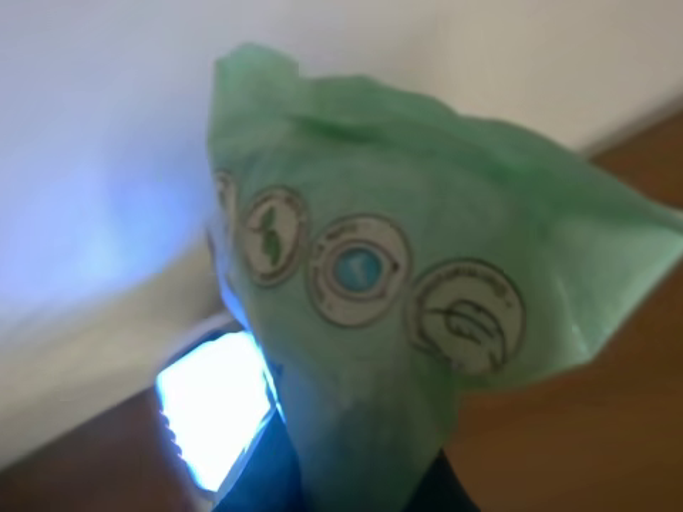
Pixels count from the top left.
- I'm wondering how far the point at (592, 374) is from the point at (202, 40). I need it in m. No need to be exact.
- 0.21 metres
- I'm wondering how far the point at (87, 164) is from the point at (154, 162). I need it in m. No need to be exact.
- 0.03 metres
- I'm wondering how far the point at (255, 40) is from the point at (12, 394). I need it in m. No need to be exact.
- 0.42 metres
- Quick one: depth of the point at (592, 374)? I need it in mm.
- 213 millimetres
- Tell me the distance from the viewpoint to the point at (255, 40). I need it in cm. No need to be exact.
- 15 centimetres
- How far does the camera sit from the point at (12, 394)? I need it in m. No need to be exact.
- 0.41 metres
